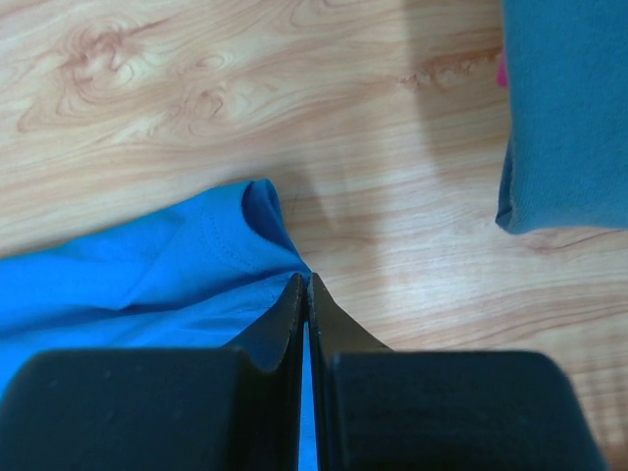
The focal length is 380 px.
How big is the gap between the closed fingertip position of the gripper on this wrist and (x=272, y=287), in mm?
48

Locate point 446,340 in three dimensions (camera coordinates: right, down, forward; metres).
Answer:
(0.067, 0.052, 0.186)

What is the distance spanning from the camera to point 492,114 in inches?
6.39

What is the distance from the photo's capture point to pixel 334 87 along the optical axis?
169 mm

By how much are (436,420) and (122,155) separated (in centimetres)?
19.7

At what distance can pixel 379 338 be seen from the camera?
0.624ft

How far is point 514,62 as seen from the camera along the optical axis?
3.18 inches

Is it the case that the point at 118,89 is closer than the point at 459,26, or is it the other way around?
the point at 459,26

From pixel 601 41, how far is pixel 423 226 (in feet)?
0.349

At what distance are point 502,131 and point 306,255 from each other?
10.4cm

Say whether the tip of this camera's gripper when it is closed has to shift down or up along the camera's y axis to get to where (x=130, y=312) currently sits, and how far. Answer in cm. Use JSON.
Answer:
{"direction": "down", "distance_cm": 2.5}

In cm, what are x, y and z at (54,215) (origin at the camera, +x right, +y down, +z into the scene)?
(-13.6, -1.0, 20.1)

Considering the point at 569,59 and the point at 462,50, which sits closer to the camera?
the point at 569,59

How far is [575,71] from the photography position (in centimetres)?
7.8

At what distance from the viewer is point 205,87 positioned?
0.578 feet

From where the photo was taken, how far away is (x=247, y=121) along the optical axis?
0.581ft

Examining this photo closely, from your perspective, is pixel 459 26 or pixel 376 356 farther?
pixel 459 26

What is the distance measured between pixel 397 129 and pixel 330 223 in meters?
0.053

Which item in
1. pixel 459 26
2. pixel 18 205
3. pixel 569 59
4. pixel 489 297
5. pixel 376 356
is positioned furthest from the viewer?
pixel 18 205

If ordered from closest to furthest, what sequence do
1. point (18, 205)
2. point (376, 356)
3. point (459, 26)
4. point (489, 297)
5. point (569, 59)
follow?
point (376, 356), point (569, 59), point (459, 26), point (489, 297), point (18, 205)

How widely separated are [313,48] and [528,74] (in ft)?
0.356

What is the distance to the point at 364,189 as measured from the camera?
0.578 ft

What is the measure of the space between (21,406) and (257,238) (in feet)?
0.514

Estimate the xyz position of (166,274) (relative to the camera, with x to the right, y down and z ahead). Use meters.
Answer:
(-0.077, 0.022, 0.204)

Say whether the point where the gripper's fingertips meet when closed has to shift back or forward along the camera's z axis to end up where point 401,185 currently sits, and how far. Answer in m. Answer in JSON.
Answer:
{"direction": "forward", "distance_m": 0.025}

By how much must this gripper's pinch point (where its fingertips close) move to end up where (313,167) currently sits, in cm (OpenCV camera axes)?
(0.3, -5.1, 2.8)

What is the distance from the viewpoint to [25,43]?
0.602 ft
